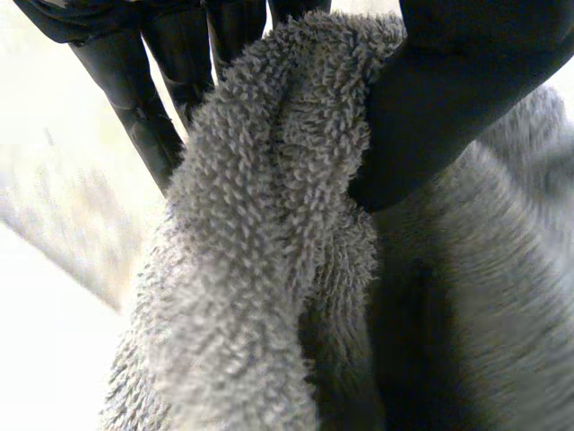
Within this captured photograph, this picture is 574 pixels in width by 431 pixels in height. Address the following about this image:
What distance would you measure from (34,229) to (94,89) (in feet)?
0.660

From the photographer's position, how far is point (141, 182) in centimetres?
47.1

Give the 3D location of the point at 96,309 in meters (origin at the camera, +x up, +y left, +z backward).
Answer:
(-0.118, 0.250, -0.456)

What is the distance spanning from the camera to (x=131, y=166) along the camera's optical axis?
470 mm

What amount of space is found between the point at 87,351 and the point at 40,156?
25.9cm

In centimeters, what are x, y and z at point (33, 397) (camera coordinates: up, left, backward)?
(-21.1, 30.0, -41.2)

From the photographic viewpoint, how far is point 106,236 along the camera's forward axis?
0.466 meters

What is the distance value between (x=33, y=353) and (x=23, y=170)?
232mm

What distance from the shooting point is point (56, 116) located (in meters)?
0.462

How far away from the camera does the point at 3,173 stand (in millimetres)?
455

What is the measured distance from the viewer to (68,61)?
464 millimetres

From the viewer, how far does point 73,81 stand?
46.4 cm

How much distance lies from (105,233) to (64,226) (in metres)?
0.054

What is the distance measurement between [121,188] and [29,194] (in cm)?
11.8

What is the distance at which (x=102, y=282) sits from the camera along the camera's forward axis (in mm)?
465

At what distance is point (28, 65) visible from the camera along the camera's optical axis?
0.459 metres

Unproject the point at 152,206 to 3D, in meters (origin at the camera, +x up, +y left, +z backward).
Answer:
(0.017, 0.182, -0.472)

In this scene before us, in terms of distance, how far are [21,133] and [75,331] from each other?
267 mm
